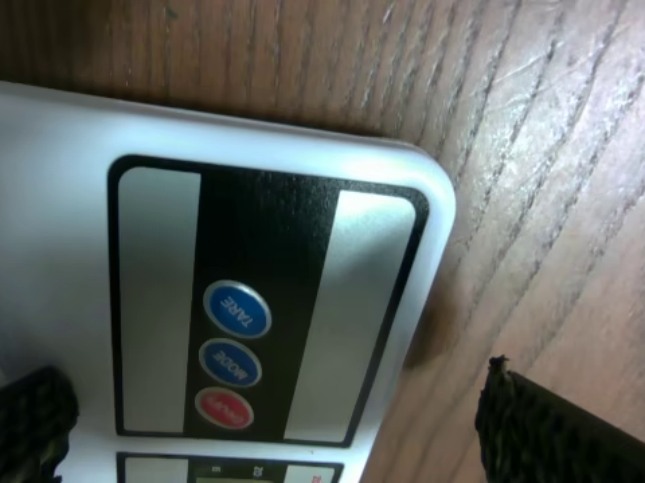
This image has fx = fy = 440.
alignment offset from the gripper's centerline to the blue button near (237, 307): 0.007 m to the left and 0.024 m up.
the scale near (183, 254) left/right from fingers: 0.016 m to the left.
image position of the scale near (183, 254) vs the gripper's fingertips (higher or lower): Higher.
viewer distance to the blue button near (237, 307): 0.085 m.
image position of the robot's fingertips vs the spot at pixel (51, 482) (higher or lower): Higher.
